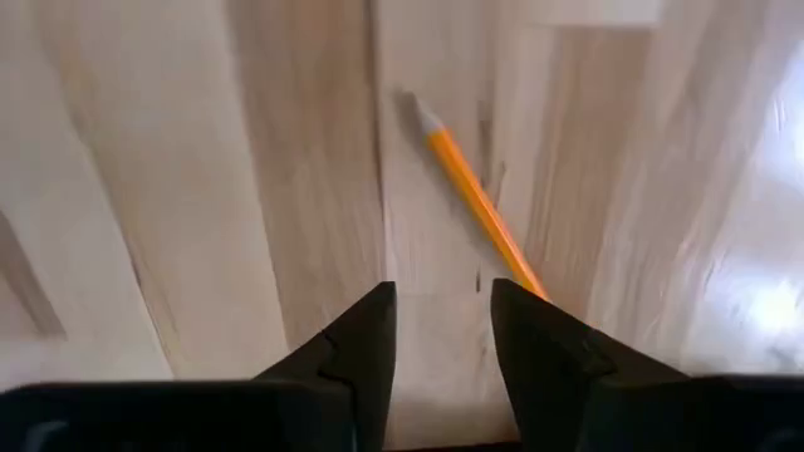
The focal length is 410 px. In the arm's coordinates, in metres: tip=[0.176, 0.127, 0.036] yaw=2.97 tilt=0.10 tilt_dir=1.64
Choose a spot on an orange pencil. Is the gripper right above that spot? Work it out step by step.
Orange pencil: at (475, 209)
Spot straight below the gripper: (436, 222)
Error right in the picture ~ 0.014 m
Error up in the picture ~ 0.006 m
Picture right, in the arm's axes = (cos(yaw), sin(yaw)) = (cos(2.97), sin(2.97)) = (-0.985, 0.171)
Picture up, in the arm's axes = (-sin(yaw), cos(yaw)) = (-0.171, -0.985)
Move = error right * picture right + error up * picture up = 0.014 * (-0.985, 0.171) + 0.006 * (-0.171, -0.985) = (-0.015, -0.004) m
Target = tip + move = (0.176, 0.127) + (-0.015, -0.004) = (0.161, 0.123) m
Distance to move = sqrt((-0.015)**2 + (-0.004)**2) = 0.016 m
Lined up (within 0.02 m)? 0.016 < 0.02, so yes
